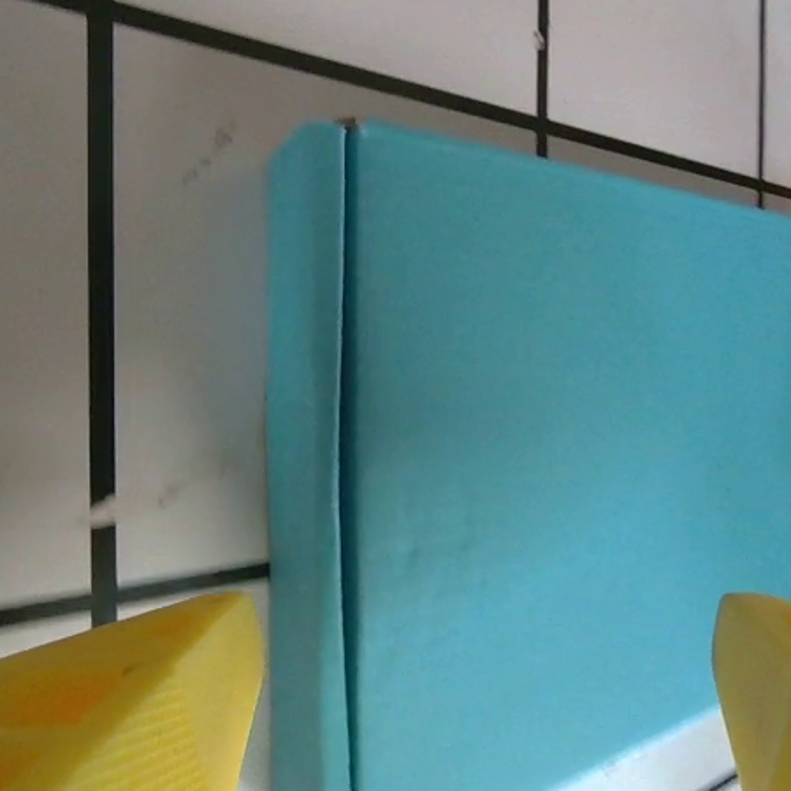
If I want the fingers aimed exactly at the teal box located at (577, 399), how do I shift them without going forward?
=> Right by 20 mm, up by 2 mm.
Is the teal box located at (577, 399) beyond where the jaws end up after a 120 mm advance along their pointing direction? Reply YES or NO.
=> NO.
